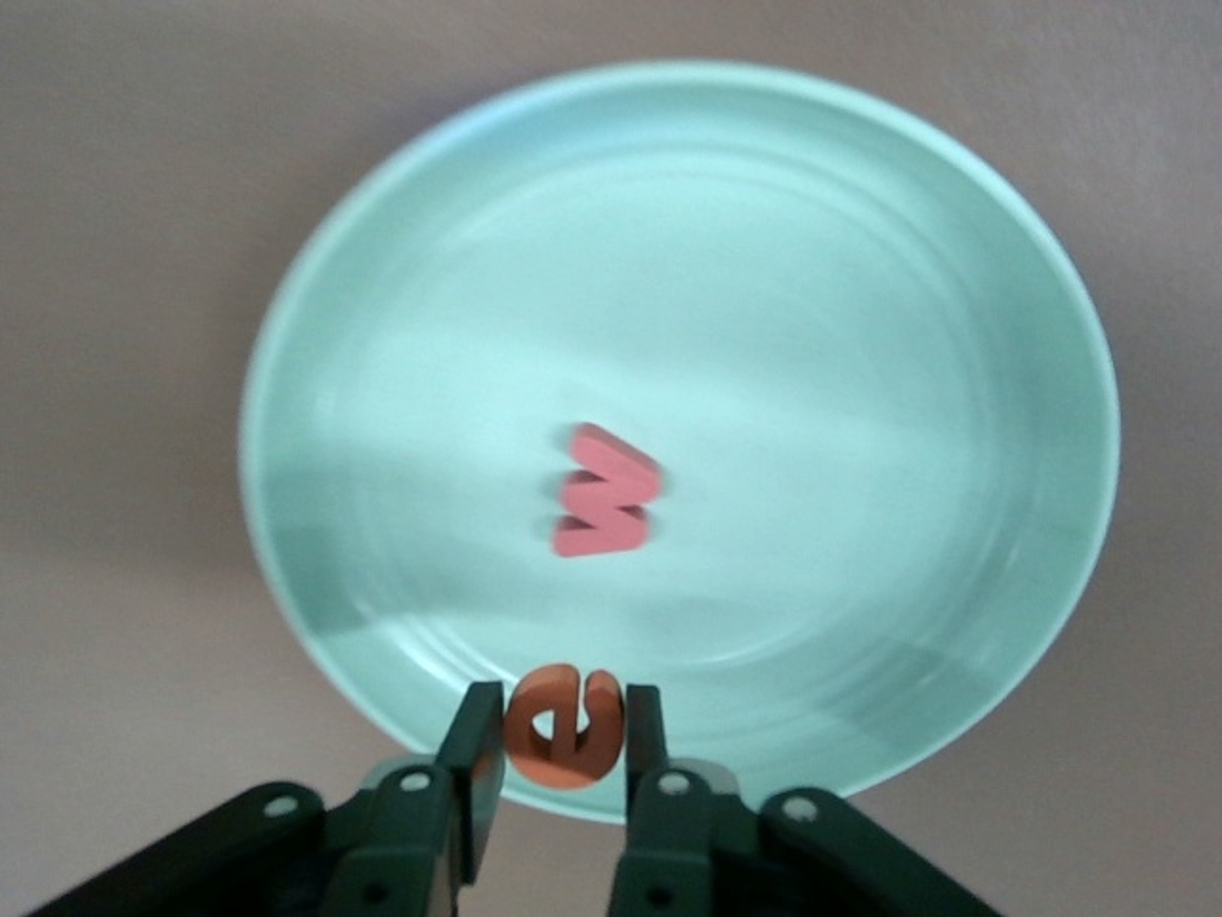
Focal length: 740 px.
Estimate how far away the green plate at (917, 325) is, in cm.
16.1
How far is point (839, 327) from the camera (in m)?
0.17
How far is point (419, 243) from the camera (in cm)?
15.5
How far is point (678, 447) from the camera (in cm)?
18.7
